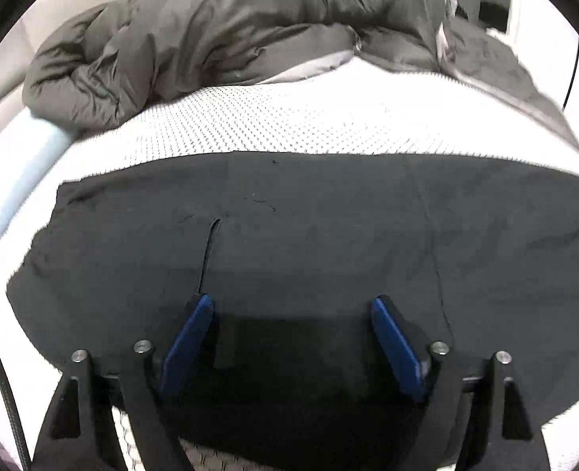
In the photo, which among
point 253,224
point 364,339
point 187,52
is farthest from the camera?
point 187,52

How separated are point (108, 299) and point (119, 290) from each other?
11 millimetres

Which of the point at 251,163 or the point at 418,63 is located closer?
the point at 251,163

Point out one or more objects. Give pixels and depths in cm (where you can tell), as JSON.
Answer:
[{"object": "white mattress", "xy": [259, 114]}, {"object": "grey duvet", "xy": [187, 42]}, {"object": "black pants", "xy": [338, 229], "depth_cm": 16.1}]

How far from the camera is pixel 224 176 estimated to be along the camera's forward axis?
0.20 meters

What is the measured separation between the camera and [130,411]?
39 millimetres

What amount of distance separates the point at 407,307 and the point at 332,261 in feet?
0.18

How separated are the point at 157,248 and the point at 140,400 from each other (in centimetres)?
12.6

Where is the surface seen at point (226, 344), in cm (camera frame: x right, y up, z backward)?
(-3.3, -5.7, -11.5)

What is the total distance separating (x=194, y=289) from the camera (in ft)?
0.44

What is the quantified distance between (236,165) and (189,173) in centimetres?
4.5

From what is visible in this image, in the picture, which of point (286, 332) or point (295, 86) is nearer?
point (286, 332)

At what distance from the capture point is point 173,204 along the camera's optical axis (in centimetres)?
18.0

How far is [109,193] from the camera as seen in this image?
201 mm

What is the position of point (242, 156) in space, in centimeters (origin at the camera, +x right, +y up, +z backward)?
(-4.6, 7.6, -22.2)

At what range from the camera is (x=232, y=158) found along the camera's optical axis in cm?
22.0

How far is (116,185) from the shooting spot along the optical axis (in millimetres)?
207

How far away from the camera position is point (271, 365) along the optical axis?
0.11m
